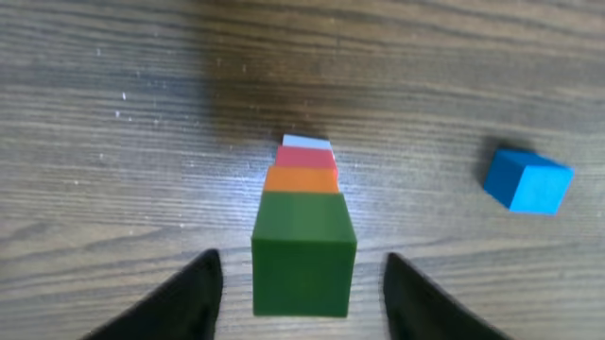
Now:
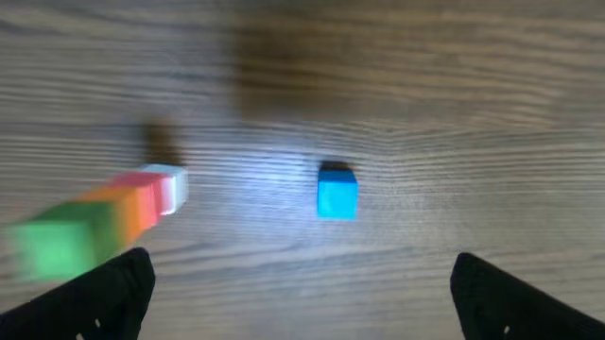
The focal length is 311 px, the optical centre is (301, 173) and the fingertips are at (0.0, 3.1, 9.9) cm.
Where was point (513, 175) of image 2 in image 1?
out of view
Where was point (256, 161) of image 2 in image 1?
[419, 137]
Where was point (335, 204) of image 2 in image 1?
[541, 196]
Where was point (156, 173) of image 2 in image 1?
[321, 149]
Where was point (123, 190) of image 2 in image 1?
[317, 173]
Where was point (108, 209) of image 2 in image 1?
[343, 204]
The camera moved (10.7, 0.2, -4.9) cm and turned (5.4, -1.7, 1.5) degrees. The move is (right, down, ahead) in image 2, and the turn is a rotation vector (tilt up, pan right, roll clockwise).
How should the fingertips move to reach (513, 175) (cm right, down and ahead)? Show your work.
Same point in image 1: out of view, so can't triangulate
Depth by eye ≈ 22.6 cm
Right of the camera ≈ 15.6 cm
Down from the camera ≈ 0.1 cm
From the fingertips = (right, down, depth) - fingertips = (15.6, 0.1, 22.6) - (0.0, 3.1, 9.9) = (15.6, -3.0, 12.7) cm
Would the fingertips close on that exact spot? no
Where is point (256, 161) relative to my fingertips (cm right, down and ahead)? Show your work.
Same point in image 1: (419, 137)
Lens distortion: small
Without the rotation = (419, 137) rotated by (-5.4, 1.7, -1.5) degrees = (428, 163)
Parallax in x = 428 - 256 = 172 px
Pixels from centre = 428 - 301 = 127 px
Depth = (focal length × move right - pixels from centre × move ahead) / parallax = (311 × 10.7 - 127 × (-4.9)) / 172 = (3327.7 - (-622.3)) / 172 = 3950 / 172 = 23.0 cm
Right of the camera = (x - centre x) × depth / focal length = (256 - 301) × 23.0 / 311 = -3.3 cm
Down from the camera = (y - centre y) × depth / focal length = (161 - 173) × 23.0 / 311 = -0.9 cm
From the fingertips = (right, down, depth) - fingertips = (-3.3, -0.9, 23.0) - (0.0, 3.1, 9.9) = (-3.3, -4.0, 13.1) cm
Would the fingertips close on that exact spot? no
